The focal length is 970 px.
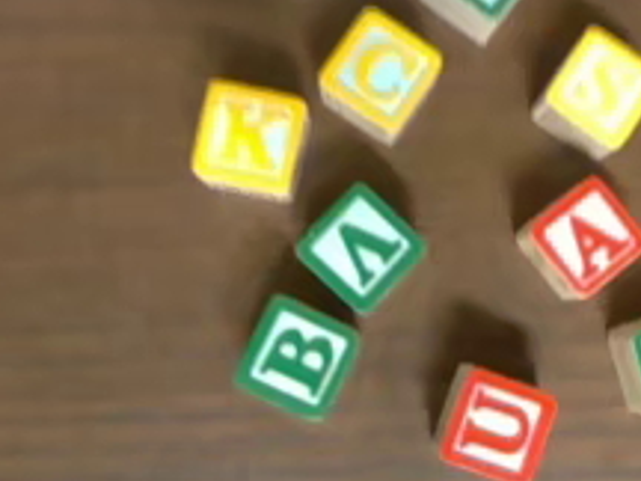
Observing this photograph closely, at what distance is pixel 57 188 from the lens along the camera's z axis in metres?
0.339

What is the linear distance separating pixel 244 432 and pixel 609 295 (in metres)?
0.133

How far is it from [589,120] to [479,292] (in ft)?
0.232

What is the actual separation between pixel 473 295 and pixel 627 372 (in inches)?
2.32

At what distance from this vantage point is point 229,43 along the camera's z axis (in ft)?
1.117

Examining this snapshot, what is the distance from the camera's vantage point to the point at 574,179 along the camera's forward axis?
0.332 metres

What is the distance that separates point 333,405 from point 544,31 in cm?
15.0

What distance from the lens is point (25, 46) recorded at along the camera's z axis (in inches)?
13.51

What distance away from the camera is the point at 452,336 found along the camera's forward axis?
13.01 inches

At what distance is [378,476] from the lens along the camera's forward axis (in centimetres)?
32.8

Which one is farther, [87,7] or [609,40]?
[87,7]

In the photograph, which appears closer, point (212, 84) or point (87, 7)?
point (212, 84)

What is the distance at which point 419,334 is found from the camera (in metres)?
0.331

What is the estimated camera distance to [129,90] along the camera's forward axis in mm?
341

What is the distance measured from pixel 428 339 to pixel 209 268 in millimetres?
78

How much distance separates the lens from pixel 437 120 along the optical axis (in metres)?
0.336

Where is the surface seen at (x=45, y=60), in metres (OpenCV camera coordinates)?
(-0.089, -0.060, 0.343)

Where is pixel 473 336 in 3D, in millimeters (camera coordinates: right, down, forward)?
(54, 33, 330)

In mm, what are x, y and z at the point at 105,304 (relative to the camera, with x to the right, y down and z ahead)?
(-69, 21, 336)

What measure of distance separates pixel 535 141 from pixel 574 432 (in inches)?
4.05
